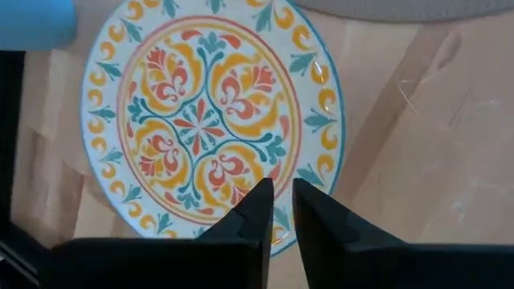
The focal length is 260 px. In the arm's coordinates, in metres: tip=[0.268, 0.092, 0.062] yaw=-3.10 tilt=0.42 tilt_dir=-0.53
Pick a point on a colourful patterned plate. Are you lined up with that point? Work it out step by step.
Colourful patterned plate: pixel (204, 120)
Going straight down, the gripper lands at: (310, 164)
Error right in the picture ≈ -0.078 m
Error up in the picture ≈ 0.028 m
Picture right, in the arm's axes = (cos(yaw), sin(yaw)) = (cos(-3.10), sin(-3.10)) = (-0.999, -0.042)
Picture up, in the arm's axes = (-sin(yaw), cos(yaw)) = (0.042, -0.999)
Move = error right × picture right + error up × picture up = -0.078 × (-0.999, -0.042) + 0.028 × (0.042, -0.999) = (0.079, -0.025) m
Target = tip + move = (0.268, 0.092) + (0.079, -0.025) = (0.347, 0.067) m
Distance to move = √(0.079² + (-0.025)²) = 0.083 m
Lined up (within 0.02 m)? 0.083 ≥ 0.02, so no
